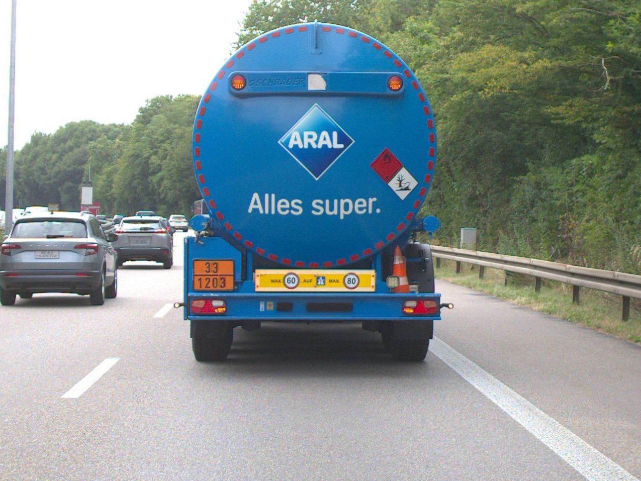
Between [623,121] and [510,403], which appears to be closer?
[510,403]

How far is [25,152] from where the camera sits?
5470 centimetres

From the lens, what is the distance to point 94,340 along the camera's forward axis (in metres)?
20.7

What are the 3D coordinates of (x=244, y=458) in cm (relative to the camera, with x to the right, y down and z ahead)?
(-48, 138, 1081)

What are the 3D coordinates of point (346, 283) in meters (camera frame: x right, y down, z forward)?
(0.24, 0.38, 15.46)

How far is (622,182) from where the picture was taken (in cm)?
4238

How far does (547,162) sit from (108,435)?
144 feet

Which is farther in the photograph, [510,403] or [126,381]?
[126,381]

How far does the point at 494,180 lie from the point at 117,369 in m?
42.2

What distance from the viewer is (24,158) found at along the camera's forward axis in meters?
54.6

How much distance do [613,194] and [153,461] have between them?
114 ft

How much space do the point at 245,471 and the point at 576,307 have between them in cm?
1765

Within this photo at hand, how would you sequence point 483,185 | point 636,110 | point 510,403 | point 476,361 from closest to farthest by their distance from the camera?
point 510,403, point 476,361, point 636,110, point 483,185

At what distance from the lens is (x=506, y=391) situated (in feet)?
49.7

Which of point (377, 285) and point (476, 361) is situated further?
point (476, 361)

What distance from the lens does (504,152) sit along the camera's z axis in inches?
2210

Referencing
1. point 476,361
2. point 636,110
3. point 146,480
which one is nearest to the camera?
point 146,480

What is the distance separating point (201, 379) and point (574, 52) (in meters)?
34.4

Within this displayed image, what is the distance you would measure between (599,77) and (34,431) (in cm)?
3091

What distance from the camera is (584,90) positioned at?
1979 inches

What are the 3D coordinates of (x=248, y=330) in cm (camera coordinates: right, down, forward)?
(-73, 91, 1736)

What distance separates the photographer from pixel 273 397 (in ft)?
47.8

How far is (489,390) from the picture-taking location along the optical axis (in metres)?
15.2
